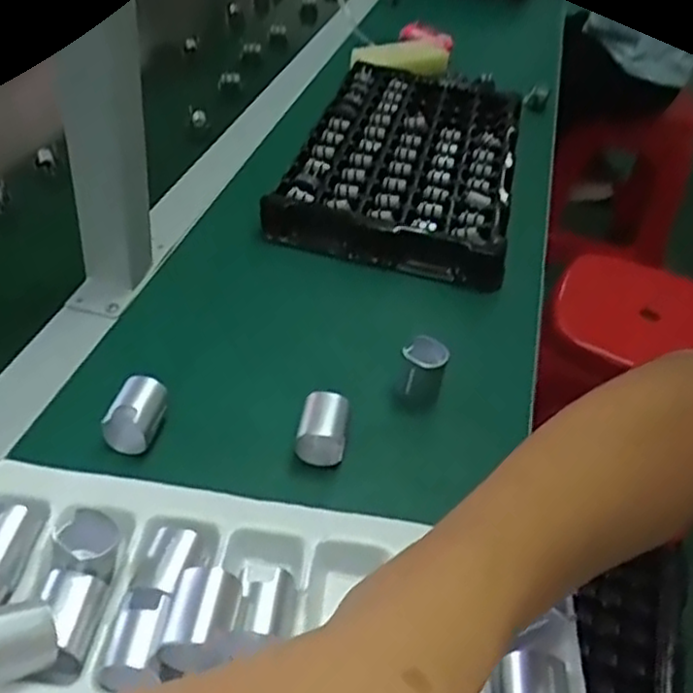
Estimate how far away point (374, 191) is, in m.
0.735
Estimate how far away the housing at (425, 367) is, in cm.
50.2
